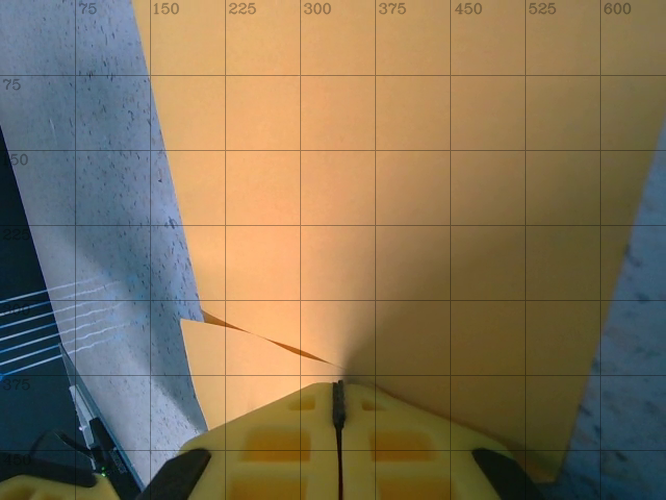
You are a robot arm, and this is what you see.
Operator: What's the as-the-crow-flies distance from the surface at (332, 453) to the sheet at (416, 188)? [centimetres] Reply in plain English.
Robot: Just about 4.3 centimeters.
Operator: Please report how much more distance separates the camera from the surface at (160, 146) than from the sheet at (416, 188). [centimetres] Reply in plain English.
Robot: The surface at (160, 146) is 7.5 centimeters farther back.
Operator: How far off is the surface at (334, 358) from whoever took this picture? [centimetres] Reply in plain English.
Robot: Close to 9.5 centimeters.
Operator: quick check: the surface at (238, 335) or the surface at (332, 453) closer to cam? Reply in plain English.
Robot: It's the surface at (332, 453).
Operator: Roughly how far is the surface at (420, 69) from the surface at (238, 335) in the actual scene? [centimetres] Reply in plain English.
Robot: About 10.0 centimeters, straight-line.
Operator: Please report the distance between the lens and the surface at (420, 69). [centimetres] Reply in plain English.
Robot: 6.0 centimeters, roughly.
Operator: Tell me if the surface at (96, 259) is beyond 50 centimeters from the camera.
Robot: no
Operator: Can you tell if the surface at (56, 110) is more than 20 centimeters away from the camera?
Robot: yes
